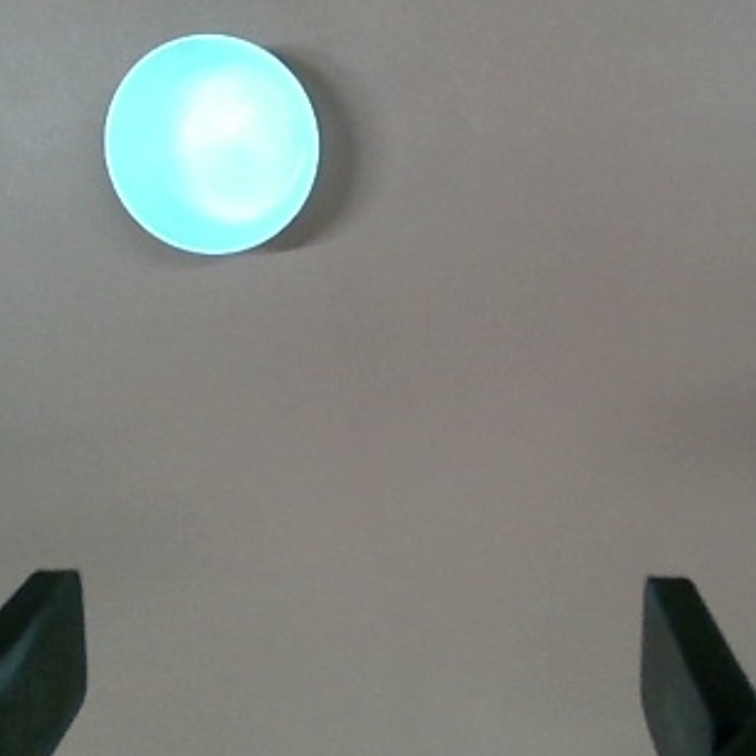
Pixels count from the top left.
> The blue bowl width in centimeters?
12.4cm
